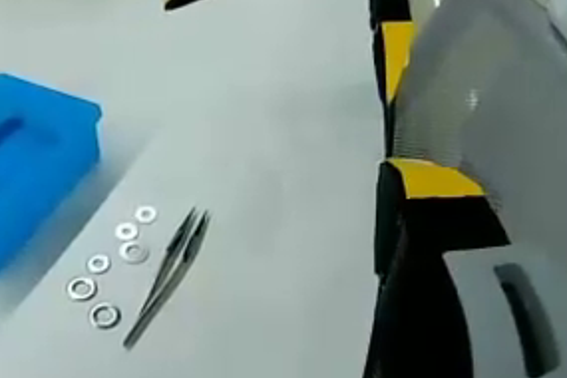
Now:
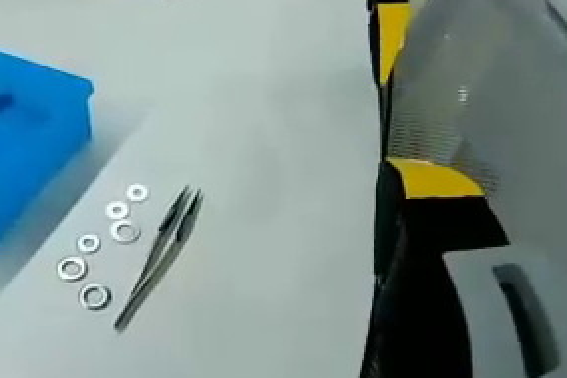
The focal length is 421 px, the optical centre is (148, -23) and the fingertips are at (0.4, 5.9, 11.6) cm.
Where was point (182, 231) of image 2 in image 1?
[189, 252]
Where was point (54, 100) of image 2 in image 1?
[63, 123]
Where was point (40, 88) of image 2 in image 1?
[50, 111]
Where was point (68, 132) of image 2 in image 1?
[77, 154]
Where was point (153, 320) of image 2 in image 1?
[161, 336]
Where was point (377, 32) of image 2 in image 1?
[381, 50]
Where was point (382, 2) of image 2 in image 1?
[386, 21]
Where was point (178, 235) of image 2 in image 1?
[185, 256]
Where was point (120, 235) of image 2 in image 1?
[129, 256]
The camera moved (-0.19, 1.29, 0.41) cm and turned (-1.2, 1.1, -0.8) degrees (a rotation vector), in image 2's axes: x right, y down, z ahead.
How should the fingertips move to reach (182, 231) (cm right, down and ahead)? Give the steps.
Match in image 1: (189, 252)
Lens distortion: too large to triangulate
Depth: about 23.9 cm
Right of the camera: about 2.2 cm
Down from the camera: about 16.7 cm
Offset = (right, down, depth) - fingertips = (2.2, 16.7, 23.9) - (0.4, 5.9, 11.6) = (1.8, 10.8, 12.3) cm
Between the fingers? no
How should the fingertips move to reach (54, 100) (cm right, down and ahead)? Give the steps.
Match in image 1: (63, 123)
Lens distortion: too large to triangulate
Depth: about 34.3 cm
Right of the camera: about -8.0 cm
Down from the camera: about 10.5 cm
Offset = (right, down, depth) - fingertips = (-8.0, 10.5, 34.3) - (0.4, 5.9, 11.6) = (-8.4, 4.6, 22.7) cm
Between the fingers? no
